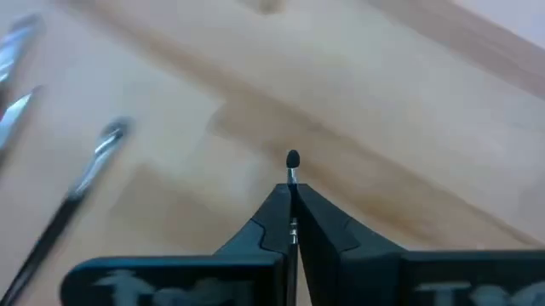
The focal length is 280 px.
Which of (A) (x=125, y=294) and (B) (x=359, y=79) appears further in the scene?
(B) (x=359, y=79)

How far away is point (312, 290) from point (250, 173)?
6.3cm

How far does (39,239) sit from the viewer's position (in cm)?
14.1

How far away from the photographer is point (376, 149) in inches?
5.02

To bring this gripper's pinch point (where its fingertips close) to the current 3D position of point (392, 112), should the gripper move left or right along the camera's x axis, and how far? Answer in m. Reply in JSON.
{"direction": "right", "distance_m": 0.045}

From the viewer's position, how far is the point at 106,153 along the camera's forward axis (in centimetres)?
13.9

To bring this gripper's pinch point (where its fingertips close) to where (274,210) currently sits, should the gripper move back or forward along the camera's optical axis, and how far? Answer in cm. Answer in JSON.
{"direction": "back", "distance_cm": 2.9}

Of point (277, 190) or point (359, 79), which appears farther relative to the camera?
point (359, 79)

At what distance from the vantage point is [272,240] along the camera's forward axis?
0.064 m

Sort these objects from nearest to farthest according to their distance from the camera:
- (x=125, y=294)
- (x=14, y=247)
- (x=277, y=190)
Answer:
(x=125, y=294)
(x=277, y=190)
(x=14, y=247)

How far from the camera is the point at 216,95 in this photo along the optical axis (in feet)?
0.440

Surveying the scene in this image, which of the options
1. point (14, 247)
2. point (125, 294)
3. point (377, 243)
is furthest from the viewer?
point (14, 247)

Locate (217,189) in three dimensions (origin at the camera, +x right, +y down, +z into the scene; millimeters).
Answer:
(-26, 19, 134)

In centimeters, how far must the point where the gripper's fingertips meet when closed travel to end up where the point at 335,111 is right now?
4.6

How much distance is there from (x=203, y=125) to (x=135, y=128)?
0.035m

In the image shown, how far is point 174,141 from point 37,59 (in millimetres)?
86

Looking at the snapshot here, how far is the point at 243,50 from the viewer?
13.3 cm

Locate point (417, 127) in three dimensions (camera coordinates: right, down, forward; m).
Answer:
(0.067, -0.011, 0.126)

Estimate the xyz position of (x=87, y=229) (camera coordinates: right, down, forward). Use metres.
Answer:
(-0.093, 0.041, 0.139)

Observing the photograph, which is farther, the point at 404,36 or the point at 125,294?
the point at 404,36

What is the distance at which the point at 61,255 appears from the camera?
0.461 ft

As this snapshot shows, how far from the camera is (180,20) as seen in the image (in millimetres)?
136

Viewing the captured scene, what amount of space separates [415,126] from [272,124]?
66 mm

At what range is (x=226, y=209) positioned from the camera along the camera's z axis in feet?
0.437

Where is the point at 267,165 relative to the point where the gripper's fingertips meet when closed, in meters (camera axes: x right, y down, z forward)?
(-0.012, -0.011, 0.023)

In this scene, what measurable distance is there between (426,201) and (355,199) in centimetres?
3.2

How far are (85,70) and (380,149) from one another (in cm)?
15.1
